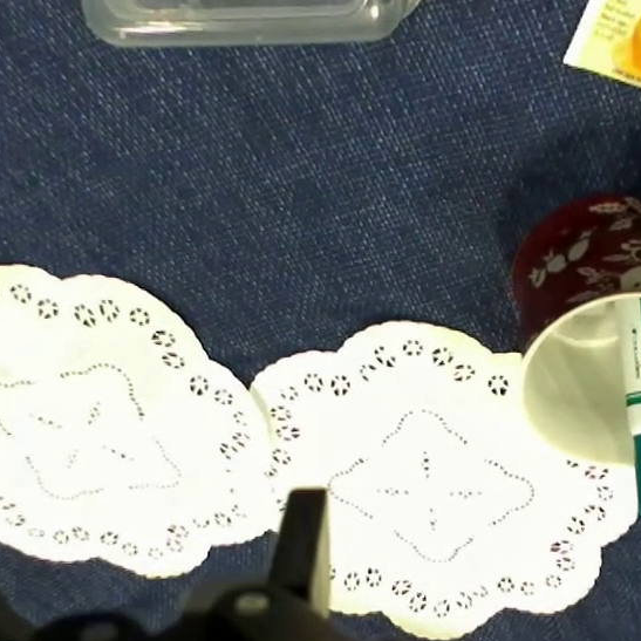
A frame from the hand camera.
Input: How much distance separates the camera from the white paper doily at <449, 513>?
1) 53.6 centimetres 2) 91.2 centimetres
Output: 1) 53.6 centimetres
